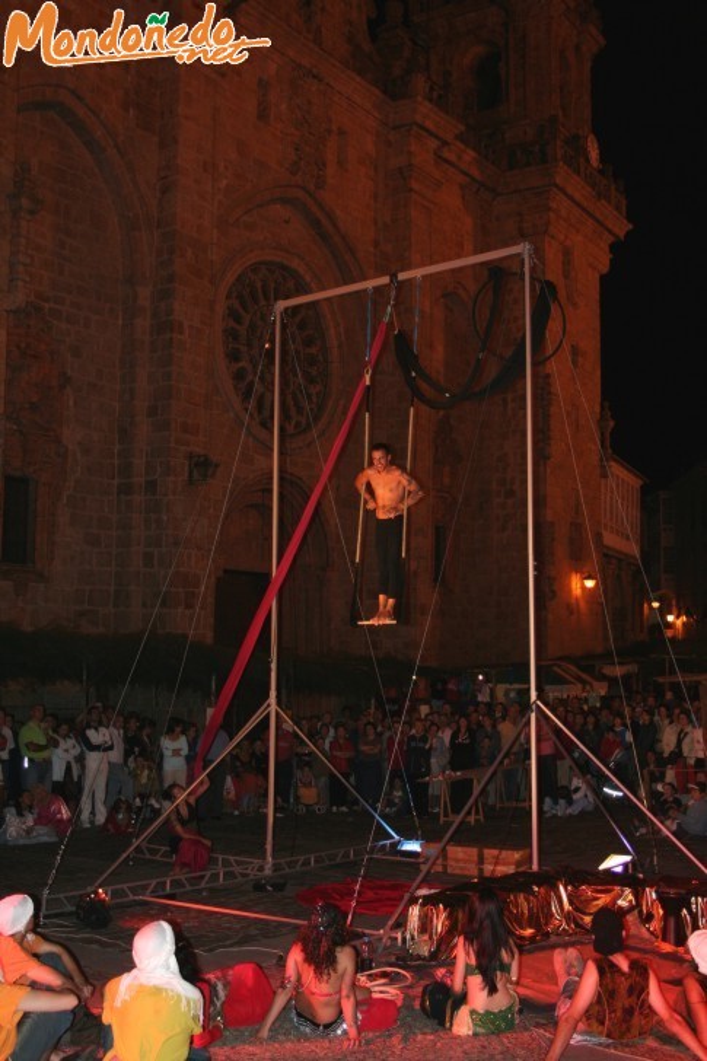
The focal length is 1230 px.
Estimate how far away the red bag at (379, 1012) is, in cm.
741.0
